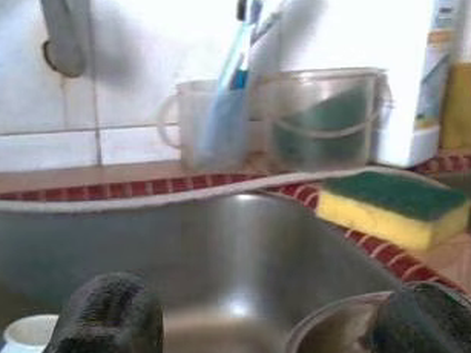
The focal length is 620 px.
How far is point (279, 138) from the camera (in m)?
0.572
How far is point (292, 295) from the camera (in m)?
0.574
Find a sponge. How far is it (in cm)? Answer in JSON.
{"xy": [404, 211], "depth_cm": 44.9}
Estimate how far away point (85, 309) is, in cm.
9.2
